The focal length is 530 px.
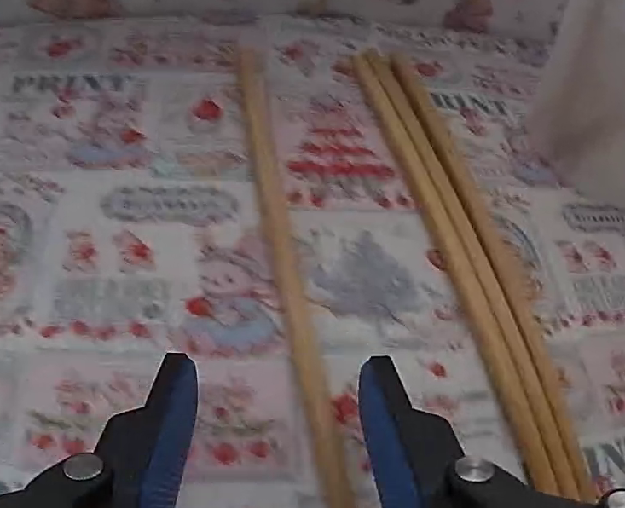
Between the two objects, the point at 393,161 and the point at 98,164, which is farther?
the point at 393,161

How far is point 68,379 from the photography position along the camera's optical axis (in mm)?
128

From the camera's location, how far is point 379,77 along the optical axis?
0.739 feet

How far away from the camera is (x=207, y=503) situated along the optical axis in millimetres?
117

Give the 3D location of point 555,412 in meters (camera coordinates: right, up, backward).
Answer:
(0.076, -0.049, -0.146)

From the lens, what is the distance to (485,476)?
75 mm

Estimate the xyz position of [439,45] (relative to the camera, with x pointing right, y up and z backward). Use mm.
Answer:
(69, 110, -258)

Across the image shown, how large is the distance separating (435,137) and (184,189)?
0.104 metres

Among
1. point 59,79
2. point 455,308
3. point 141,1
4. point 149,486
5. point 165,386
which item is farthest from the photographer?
point 141,1

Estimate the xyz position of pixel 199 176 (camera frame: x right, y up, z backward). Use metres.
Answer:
(-0.039, 0.027, -0.179)

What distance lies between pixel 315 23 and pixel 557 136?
13.0cm

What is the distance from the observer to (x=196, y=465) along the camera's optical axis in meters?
0.122

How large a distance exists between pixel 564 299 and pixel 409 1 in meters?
0.172

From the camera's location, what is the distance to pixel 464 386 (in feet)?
0.487

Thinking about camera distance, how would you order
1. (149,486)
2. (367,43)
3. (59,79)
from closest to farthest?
1. (149,486)
2. (59,79)
3. (367,43)

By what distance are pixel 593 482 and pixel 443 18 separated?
237 mm

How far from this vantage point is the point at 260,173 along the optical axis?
0.183 metres

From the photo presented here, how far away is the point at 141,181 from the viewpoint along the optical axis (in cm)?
17.3

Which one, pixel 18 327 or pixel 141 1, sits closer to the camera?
pixel 18 327

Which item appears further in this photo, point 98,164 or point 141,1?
point 141,1

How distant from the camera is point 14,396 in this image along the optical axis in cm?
12.1

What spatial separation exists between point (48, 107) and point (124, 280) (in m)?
0.092

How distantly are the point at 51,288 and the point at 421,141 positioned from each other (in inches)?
5.81
